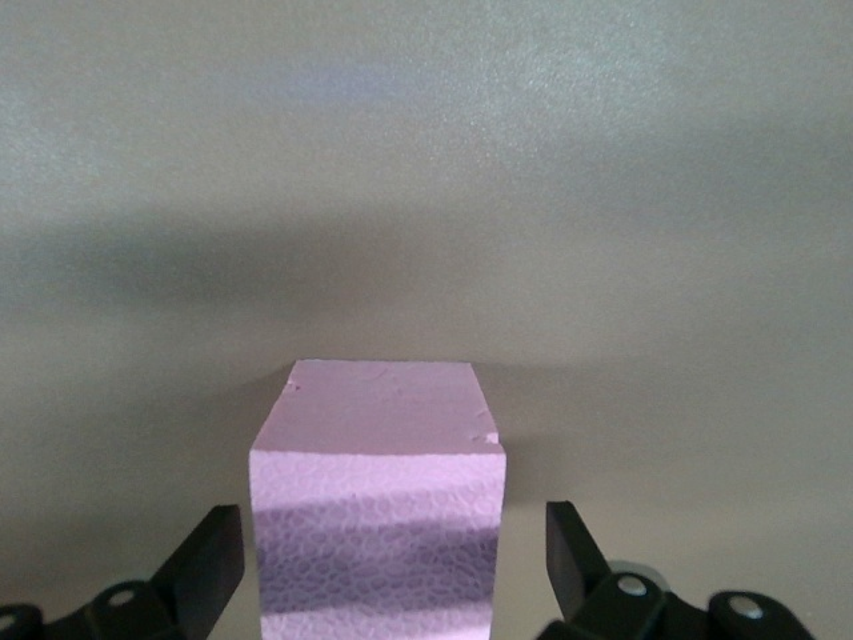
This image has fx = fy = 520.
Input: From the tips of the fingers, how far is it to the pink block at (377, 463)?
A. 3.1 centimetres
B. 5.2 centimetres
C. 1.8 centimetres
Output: B.
